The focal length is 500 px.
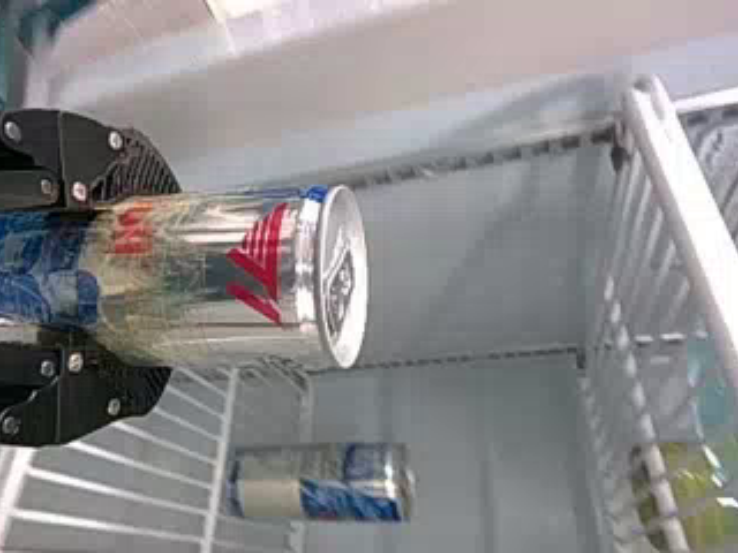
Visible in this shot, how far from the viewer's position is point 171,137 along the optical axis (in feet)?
0.864

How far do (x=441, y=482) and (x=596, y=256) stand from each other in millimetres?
272

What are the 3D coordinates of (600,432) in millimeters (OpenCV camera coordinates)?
(199, 134, 444)

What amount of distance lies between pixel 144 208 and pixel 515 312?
1.141 ft

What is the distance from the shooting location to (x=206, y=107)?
248 mm

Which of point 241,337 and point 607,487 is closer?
point 241,337

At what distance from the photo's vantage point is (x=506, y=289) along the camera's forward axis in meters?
0.396

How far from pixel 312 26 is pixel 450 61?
0.209 ft

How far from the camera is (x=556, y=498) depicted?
46.4 centimetres

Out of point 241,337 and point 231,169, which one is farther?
point 231,169

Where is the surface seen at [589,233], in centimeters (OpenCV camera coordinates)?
(14.2, -2.8, 33.4)

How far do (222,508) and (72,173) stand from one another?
301mm

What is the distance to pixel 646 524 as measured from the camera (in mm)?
305

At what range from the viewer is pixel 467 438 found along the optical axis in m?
0.508

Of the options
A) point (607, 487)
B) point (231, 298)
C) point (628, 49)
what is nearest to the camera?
point (231, 298)

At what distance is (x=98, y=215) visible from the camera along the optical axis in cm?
13.7

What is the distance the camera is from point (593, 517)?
1.481 ft

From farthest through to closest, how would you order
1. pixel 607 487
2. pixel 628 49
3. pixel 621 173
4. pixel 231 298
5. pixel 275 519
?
1. pixel 607 487
2. pixel 275 519
3. pixel 621 173
4. pixel 628 49
5. pixel 231 298

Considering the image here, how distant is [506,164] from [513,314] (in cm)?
18.5

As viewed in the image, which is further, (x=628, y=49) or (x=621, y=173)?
(x=621, y=173)

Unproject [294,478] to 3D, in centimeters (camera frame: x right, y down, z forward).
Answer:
(-5.2, 14.1, 34.6)

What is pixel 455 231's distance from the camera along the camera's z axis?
330mm

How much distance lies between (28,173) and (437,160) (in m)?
0.203
